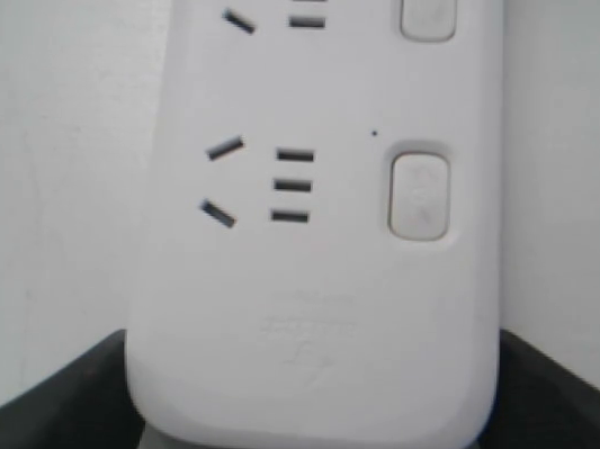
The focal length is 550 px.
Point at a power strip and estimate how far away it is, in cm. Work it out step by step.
Pixel: (314, 314)
Edges: (146, 226), (498, 232)
Size in pixels = √((498 − 146)² + (232 − 226)²) = 352 px
Actual size ≈ 6.8 cm
Distance = focal length × actual size / size in pixels = 550 × 6.8 / 352 = 10.6 cm
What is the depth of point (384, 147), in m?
0.108
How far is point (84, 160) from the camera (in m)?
0.146
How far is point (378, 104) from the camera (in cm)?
11.0
